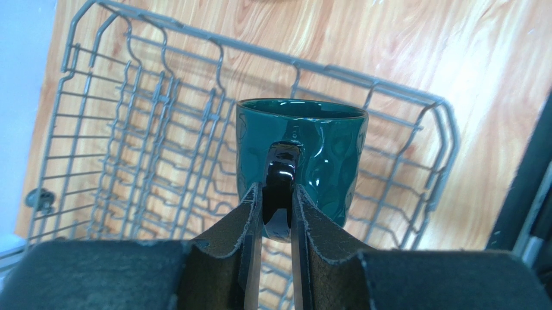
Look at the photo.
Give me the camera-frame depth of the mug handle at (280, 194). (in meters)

The camera is 0.133 meters from the mug handle at (280, 194).

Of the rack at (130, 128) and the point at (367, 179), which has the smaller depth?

Pretty sure it's the point at (367, 179).

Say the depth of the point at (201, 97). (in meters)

0.403 meters from the camera.

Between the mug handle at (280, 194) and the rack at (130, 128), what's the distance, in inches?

Estimated: 15.2 inches.

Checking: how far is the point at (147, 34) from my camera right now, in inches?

About 16.5 inches from the camera.

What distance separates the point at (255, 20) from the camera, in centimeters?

Roughly 37.8 centimeters from the viewpoint.

